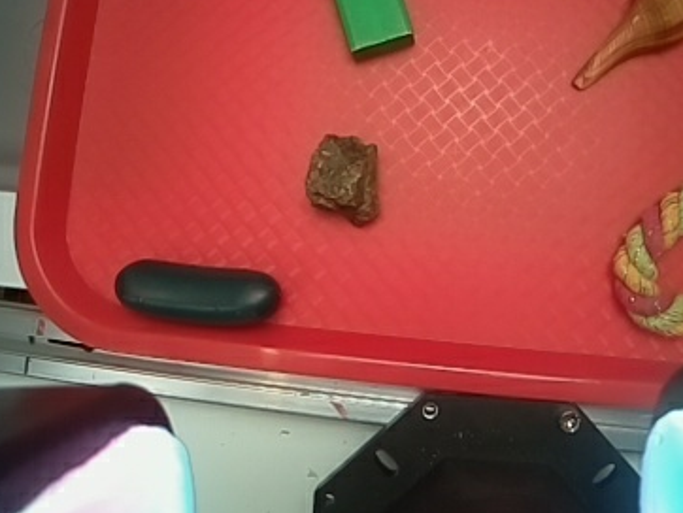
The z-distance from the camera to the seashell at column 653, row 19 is 25.0 cm.
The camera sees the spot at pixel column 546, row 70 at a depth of 27.3 cm.
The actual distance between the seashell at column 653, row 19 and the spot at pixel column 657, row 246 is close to 9.9 cm.
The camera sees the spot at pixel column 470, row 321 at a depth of 27.7 cm.
